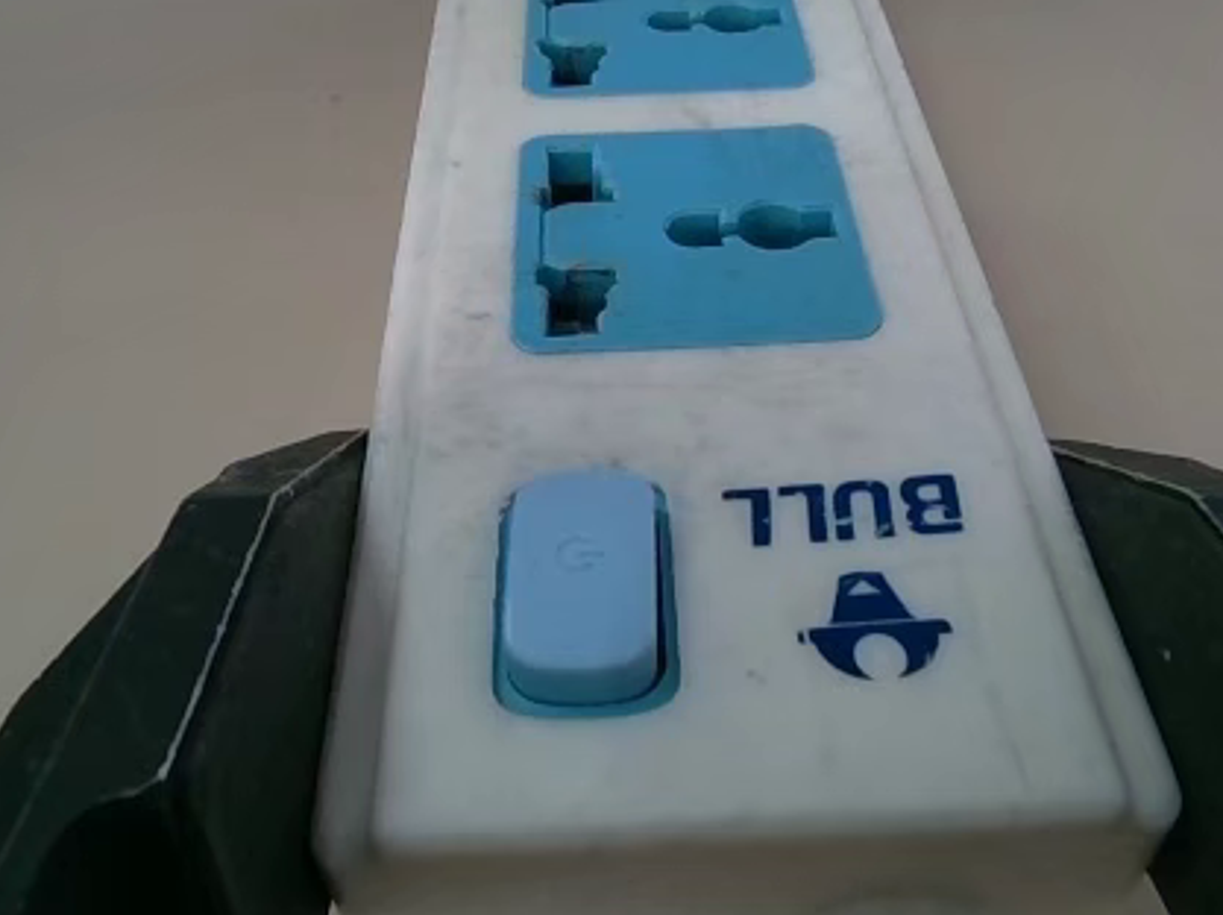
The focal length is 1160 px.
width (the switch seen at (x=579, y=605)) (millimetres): 10
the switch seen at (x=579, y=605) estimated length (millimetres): 17
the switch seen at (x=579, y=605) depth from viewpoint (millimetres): 76
